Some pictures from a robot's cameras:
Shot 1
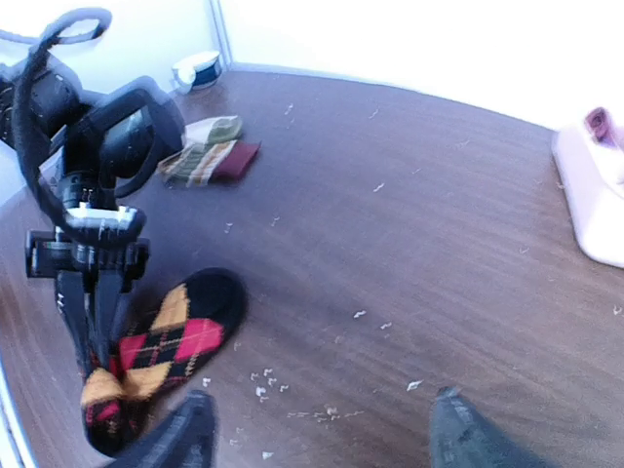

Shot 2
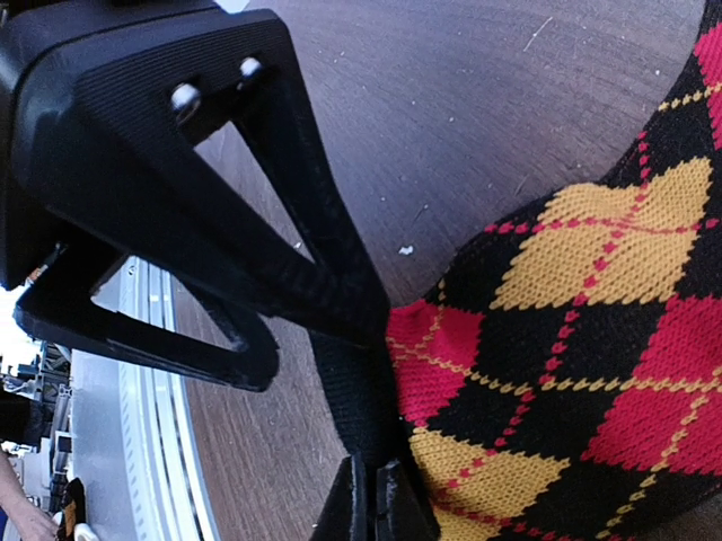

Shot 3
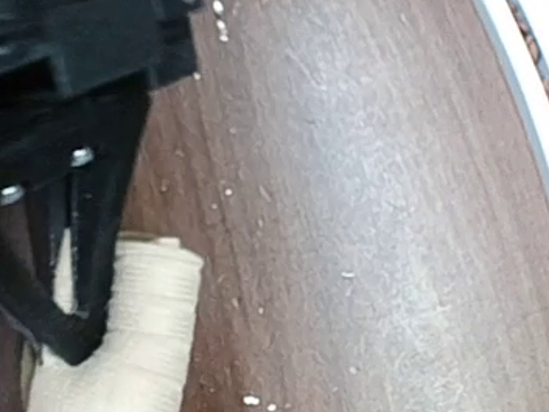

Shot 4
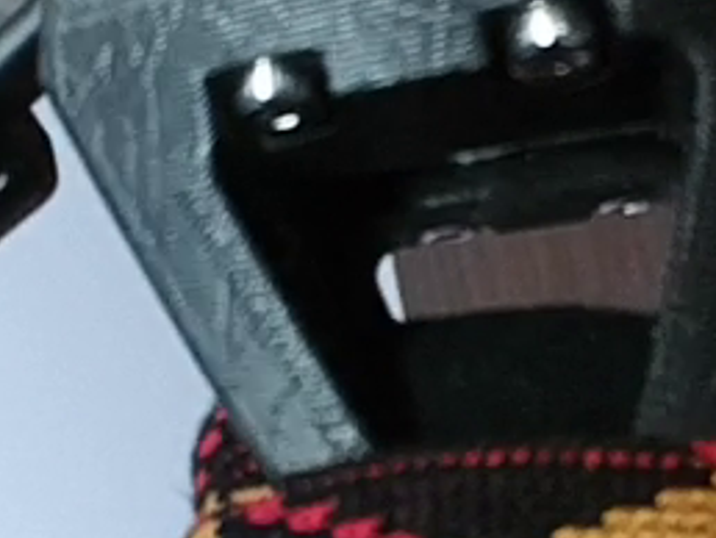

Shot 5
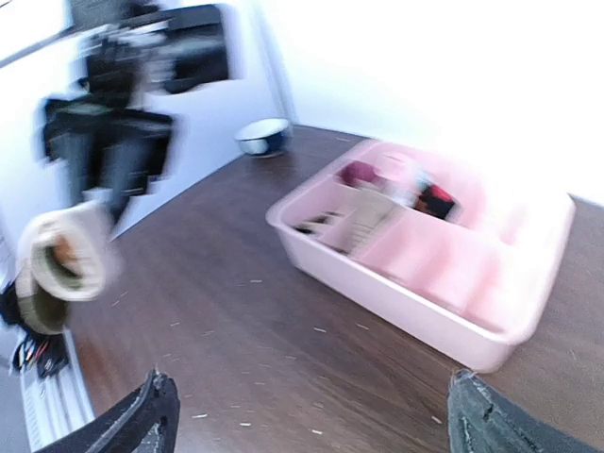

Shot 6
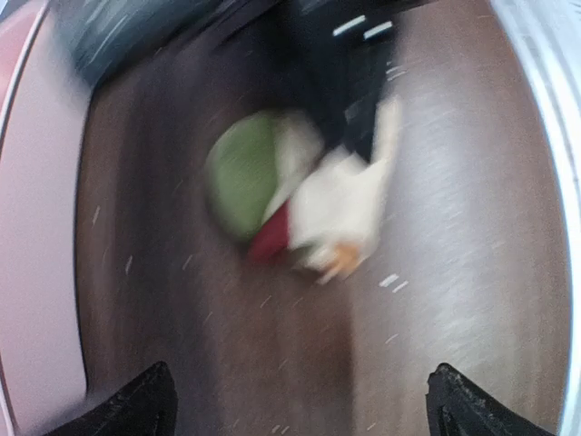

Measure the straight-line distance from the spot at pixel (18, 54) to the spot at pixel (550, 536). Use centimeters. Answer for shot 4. about 7.9 cm
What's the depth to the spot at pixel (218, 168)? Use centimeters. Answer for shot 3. about 17.3 cm
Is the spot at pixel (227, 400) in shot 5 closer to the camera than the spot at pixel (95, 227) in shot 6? no
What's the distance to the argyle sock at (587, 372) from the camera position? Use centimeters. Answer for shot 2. about 6.5 cm
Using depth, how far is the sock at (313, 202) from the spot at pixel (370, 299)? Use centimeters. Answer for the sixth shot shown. about 6.7 cm
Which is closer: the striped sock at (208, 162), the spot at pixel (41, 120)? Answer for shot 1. the spot at pixel (41, 120)
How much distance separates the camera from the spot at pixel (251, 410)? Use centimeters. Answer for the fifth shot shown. about 28.2 cm
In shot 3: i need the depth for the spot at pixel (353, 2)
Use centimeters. about 18.8 cm
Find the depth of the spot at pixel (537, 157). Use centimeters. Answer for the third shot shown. about 18.4 cm
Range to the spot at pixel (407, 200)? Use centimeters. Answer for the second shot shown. about 12.4 cm
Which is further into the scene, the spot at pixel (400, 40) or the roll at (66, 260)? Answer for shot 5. the spot at pixel (400, 40)
